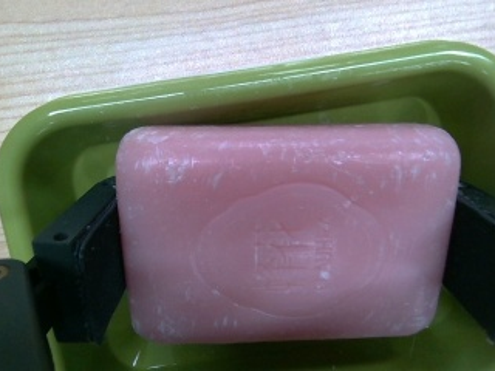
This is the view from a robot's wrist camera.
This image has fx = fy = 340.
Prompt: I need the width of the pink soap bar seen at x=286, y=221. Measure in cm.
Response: I'd estimate 4.9 cm.

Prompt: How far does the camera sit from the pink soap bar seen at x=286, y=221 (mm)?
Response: Maybe 71 mm.

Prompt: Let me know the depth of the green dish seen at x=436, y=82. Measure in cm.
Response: That's 8.8 cm.

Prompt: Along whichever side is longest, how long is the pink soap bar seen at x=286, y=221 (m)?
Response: It comes to about 0.072 m.

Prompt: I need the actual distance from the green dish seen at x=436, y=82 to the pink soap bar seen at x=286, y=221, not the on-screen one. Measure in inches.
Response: roughly 2.2 in

